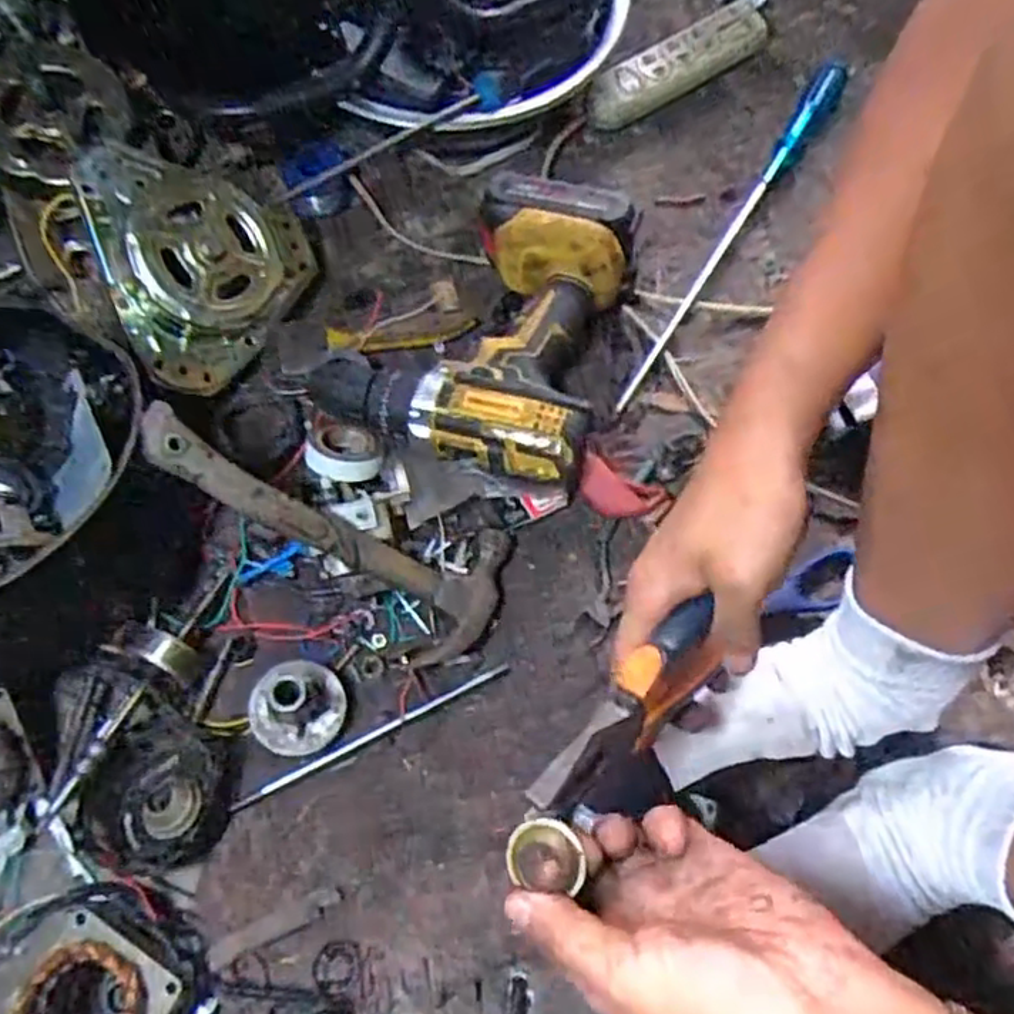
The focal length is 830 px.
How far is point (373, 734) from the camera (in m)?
0.516
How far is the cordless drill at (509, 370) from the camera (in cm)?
58.9
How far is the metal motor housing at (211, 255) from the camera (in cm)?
58.0
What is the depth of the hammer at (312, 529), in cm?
50.2
